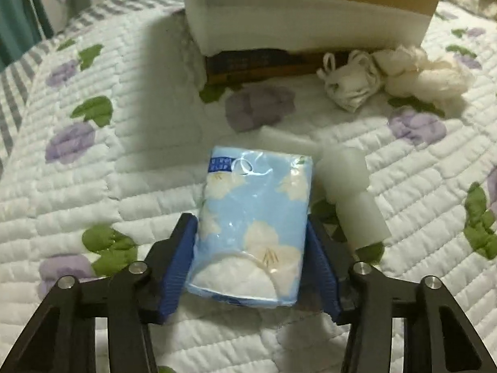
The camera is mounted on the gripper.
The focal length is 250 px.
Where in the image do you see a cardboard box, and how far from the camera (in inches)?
(304, 1), 5.1 in

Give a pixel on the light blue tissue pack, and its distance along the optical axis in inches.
(253, 225), 4.1 in

